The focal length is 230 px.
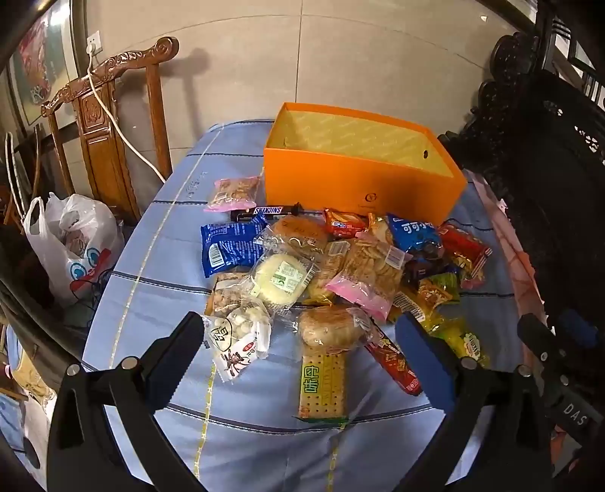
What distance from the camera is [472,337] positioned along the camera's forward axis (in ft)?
0.772

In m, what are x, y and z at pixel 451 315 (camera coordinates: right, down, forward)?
(0.231, 0.097, 0.293)

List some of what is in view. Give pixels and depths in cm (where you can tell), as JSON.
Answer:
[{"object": "carved wooden chair", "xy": [101, 125]}, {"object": "white plastic bag", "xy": [72, 242]}, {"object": "blue tablecloth", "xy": [159, 265], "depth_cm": 31.7}]

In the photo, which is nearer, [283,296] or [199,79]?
[283,296]

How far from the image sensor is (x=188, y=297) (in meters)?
0.292

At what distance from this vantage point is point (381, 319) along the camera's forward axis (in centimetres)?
24.8

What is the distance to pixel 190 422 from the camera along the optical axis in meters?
0.196

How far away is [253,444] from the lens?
7.54 inches

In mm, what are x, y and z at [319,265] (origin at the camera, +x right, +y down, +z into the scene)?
(23, 17, 288)

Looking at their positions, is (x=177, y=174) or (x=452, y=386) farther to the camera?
(x=177, y=174)

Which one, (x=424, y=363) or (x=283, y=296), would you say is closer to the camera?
(x=424, y=363)

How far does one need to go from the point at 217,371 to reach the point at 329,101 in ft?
1.968

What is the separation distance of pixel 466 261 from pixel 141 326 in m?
0.495

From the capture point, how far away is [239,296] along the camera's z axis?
26.7cm

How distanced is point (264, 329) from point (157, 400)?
0.181m

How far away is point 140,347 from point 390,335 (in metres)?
0.332

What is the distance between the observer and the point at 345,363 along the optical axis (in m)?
0.257

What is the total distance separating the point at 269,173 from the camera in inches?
13.26
